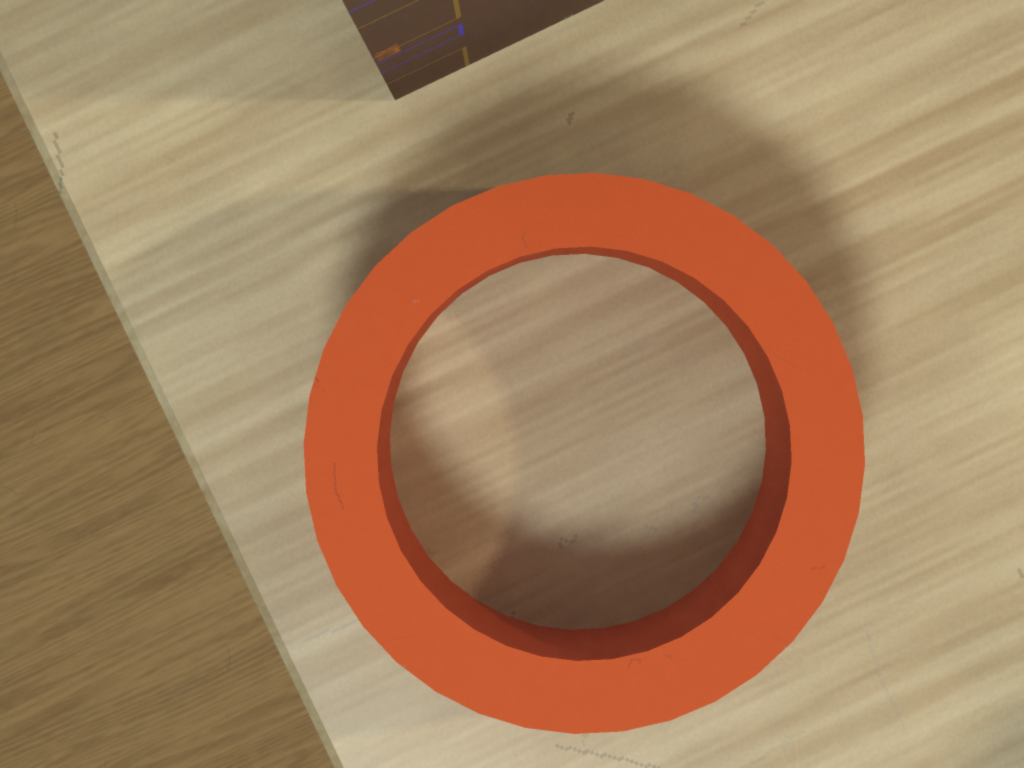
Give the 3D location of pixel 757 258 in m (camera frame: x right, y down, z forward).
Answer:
(0.045, -0.023, 0.464)

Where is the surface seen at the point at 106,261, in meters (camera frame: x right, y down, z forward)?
(-0.082, -0.025, 0.512)

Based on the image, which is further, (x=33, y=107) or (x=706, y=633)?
(x=33, y=107)

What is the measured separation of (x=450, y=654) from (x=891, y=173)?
13.5cm

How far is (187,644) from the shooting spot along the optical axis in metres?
1.29

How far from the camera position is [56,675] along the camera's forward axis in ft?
4.24

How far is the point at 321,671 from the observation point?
51.4cm

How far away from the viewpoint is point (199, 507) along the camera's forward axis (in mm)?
1289

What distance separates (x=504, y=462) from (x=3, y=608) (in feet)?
2.71

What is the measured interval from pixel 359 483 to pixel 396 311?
0.03 meters

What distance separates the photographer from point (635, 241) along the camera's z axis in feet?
1.52

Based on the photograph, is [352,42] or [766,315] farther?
[352,42]

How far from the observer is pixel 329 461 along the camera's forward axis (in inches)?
18.31

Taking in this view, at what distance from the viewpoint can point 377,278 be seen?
464 mm

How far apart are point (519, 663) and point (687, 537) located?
62 millimetres

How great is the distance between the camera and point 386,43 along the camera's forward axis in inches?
16.52

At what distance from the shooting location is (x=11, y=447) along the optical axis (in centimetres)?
128.9

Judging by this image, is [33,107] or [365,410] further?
[33,107]

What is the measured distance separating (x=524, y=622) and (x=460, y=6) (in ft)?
0.48

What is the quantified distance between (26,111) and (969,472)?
0.20 m

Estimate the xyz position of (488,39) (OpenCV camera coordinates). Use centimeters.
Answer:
(-0.4, -6.5, 48.2)
